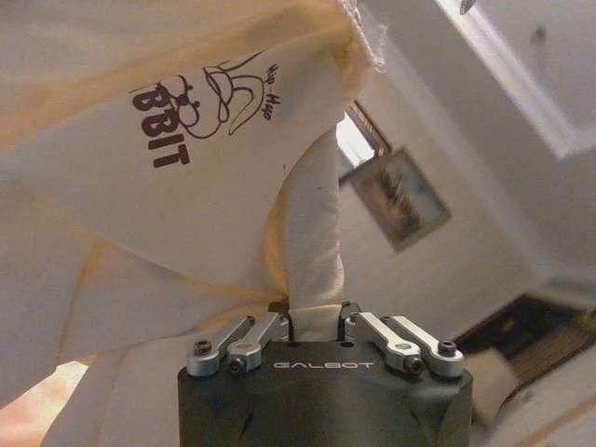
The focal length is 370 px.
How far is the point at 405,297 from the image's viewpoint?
352.4 cm

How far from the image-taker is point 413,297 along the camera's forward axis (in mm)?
3517

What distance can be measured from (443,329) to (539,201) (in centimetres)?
142.3

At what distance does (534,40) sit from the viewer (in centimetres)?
223.1

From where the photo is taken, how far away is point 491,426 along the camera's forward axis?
2018 mm

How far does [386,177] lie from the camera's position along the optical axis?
11.702ft

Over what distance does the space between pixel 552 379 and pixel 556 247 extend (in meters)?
1.481

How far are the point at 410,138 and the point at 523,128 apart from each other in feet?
3.552

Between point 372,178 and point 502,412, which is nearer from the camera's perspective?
point 502,412

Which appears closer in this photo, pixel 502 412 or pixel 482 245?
pixel 502 412

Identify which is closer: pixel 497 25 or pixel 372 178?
pixel 497 25

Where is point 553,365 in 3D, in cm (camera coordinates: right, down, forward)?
(162.3, 87.2, 225.6)

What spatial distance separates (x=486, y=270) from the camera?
3.467m

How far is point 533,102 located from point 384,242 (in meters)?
1.661

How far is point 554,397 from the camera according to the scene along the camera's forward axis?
80.36 inches

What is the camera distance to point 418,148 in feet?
11.659

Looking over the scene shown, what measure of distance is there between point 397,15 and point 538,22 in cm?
136.1

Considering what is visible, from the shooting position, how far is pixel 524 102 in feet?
8.149

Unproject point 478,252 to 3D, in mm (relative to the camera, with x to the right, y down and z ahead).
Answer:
(1768, 257, 3479)

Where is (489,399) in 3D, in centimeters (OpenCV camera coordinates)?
(109.8, 97.3, 202.9)

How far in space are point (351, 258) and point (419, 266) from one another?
658 mm
